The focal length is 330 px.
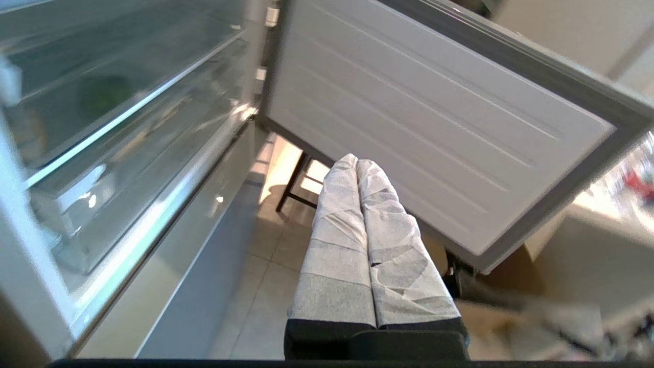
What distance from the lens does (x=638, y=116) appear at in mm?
366

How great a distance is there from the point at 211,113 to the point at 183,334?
0.397 metres

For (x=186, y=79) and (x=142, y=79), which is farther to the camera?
(x=186, y=79)

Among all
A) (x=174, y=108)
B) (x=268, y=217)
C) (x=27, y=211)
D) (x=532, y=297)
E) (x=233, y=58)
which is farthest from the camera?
(x=268, y=217)

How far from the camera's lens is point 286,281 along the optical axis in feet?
4.657

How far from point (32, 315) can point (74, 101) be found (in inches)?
7.81

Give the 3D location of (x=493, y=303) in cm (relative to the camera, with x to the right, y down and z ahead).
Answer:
(71.5, 48.1, 140.6)

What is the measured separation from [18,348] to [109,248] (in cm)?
13.9

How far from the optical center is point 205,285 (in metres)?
0.619

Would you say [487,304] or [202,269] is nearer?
[202,269]

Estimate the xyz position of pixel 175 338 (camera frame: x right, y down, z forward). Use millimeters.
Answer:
(-232, 229, 513)

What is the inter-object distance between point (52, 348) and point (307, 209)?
4.628ft

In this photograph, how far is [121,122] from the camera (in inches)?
14.91

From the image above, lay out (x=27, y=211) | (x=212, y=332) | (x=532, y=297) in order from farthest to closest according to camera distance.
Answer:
(x=532, y=297) → (x=212, y=332) → (x=27, y=211)

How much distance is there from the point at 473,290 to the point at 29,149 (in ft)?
5.079

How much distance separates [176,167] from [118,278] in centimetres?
19.4

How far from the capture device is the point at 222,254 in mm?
689

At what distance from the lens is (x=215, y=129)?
0.683m

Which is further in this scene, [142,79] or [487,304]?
[487,304]

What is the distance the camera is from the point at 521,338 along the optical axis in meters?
1.384

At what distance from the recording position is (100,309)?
0.415 m

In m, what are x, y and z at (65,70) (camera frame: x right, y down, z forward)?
(-0.221, -0.102, 0.281)

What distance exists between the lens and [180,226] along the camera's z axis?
562 mm
